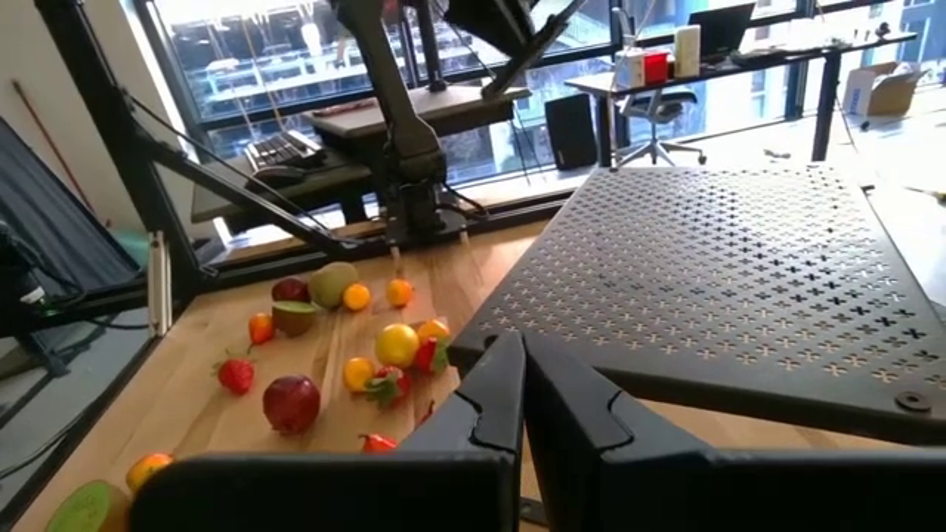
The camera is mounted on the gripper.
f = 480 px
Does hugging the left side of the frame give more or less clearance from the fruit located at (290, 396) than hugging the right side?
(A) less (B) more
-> (A) less
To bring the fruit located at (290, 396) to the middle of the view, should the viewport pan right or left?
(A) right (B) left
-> (B) left
